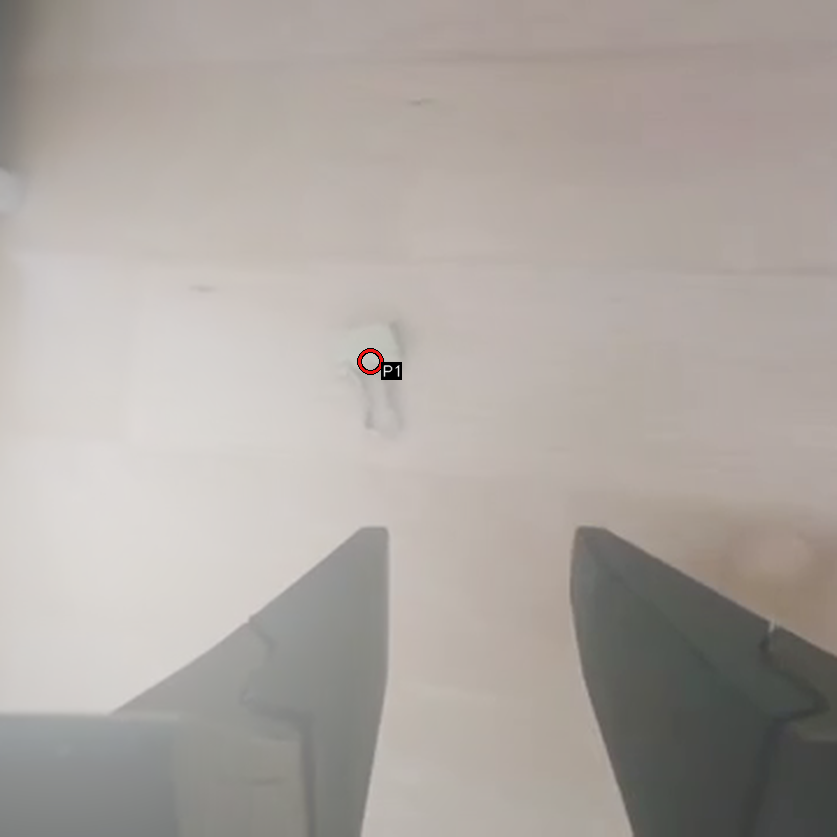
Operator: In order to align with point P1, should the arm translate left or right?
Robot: left
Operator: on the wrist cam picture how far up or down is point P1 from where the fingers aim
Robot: up: 9 millimetres
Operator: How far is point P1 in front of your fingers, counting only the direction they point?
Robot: approximately 74 millimetres
